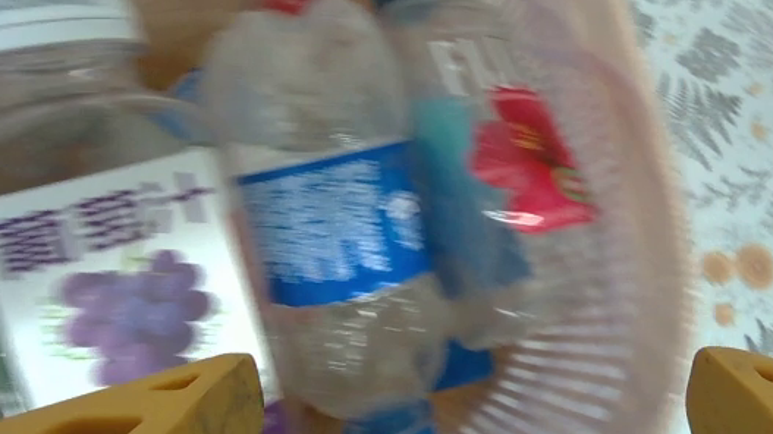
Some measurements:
Query: In the image, which direction should the red label at pixel 506,157 be nudged to increase its distance from the blue label at pixel 330,230, left or right?
Result: Right
Query: Would moving the red label at pixel 506,157 rightward in the camera view bring it horizontally closer to the blue label at pixel 330,230?
Result: No
Query: Fill the blank with left or right so the sentence is incorrect for the camera view: 'The gripper is not to the ___ of the grape-label bottle at pixel 110,289.'
Result: Right
